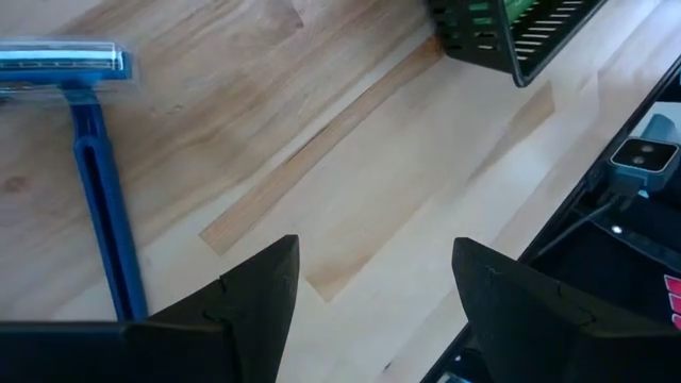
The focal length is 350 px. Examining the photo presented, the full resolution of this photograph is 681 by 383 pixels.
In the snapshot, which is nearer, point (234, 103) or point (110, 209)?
point (110, 209)

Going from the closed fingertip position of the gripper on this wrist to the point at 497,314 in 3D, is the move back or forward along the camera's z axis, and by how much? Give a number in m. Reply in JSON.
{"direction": "back", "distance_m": 0.032}

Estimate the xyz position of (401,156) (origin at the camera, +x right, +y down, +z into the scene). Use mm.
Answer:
(39, -25, 226)

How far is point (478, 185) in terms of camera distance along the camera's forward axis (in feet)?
0.917

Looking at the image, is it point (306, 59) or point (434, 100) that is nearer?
point (306, 59)

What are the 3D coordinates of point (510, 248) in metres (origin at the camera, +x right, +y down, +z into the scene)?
(0.165, 0.053, 0.338)

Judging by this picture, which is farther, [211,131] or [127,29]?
[211,131]

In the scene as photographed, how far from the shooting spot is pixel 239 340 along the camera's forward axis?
2.38 inches

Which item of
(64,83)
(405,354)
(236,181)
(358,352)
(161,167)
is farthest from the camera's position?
(405,354)

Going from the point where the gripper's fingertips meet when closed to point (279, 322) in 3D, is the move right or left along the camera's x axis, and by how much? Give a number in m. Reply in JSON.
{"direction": "left", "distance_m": 0.026}

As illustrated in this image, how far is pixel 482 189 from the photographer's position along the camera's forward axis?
28.5cm

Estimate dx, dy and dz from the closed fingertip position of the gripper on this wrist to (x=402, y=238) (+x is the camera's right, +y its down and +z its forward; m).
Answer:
(0.033, 0.013, 0.140)

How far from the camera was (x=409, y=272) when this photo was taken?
26.5 cm

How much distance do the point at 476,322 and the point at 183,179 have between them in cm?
13.4

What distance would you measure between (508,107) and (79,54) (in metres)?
0.271

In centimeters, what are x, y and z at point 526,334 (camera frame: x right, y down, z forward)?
(3.7, 2.8, 6.8)

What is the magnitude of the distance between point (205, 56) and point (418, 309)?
0.240m

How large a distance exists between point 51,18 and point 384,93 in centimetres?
15.2

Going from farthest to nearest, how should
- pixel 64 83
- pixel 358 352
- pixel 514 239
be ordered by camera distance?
pixel 514 239 → pixel 358 352 → pixel 64 83

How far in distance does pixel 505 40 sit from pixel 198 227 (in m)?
0.178

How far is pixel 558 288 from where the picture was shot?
0.228ft

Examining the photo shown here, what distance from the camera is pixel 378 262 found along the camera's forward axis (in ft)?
0.797

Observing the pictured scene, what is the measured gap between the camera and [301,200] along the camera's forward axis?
0.195 meters

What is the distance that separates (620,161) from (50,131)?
498mm

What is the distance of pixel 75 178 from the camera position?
0.136 metres

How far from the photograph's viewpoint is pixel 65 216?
13.7 cm

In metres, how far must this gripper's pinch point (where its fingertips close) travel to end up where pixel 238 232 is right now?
0.096
